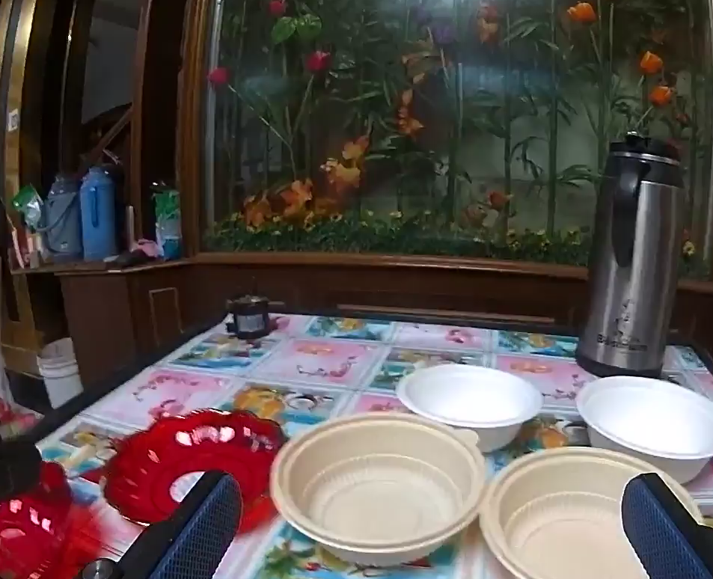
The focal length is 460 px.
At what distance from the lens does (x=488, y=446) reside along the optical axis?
34.4 centimetres

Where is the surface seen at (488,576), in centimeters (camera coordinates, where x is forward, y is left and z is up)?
(22.2, -7.2, -16.4)

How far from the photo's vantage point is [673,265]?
17.67 inches

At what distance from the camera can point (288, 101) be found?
1.40m

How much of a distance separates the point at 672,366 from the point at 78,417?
742 mm

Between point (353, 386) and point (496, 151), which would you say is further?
point (496, 151)

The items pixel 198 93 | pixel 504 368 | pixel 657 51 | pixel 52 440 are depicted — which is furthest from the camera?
pixel 198 93

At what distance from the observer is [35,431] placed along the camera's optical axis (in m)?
0.40

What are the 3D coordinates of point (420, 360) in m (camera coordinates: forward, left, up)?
(0.542, -0.075, -0.083)

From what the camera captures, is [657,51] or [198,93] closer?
[657,51]

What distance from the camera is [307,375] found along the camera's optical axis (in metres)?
0.52

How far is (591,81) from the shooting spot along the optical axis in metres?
1.13

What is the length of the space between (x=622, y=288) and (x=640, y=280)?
0.02 metres

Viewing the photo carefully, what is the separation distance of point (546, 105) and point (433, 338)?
921mm

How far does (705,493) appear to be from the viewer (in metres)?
0.26

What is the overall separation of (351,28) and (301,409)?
4.126 feet

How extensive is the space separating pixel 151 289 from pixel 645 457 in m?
1.45

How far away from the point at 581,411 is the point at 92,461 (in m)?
0.43

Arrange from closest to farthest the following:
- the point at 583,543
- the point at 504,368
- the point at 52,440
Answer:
the point at 583,543
the point at 52,440
the point at 504,368

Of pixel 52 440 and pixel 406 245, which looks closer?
pixel 52 440

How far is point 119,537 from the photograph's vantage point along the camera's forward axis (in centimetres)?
26.3

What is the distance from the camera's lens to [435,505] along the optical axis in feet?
0.95

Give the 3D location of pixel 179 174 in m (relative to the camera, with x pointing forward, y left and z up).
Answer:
(1.500, 0.616, 0.406)
